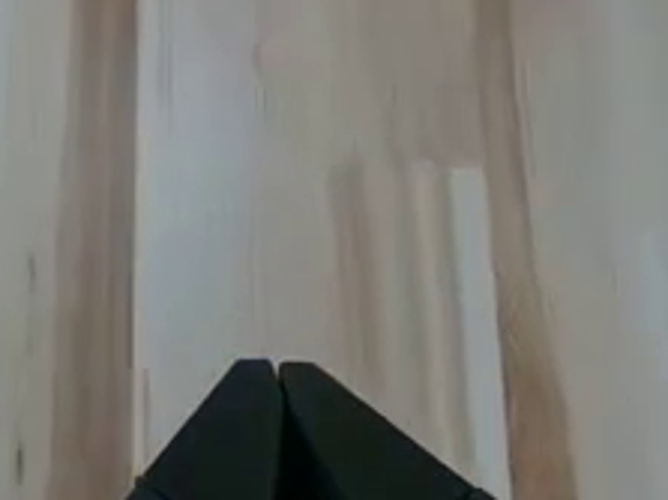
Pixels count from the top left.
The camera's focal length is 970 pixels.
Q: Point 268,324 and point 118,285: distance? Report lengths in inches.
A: 1.4 in
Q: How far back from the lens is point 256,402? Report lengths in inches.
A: 3.7 in
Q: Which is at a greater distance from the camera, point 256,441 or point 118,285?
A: point 118,285
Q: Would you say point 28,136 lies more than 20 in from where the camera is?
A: no
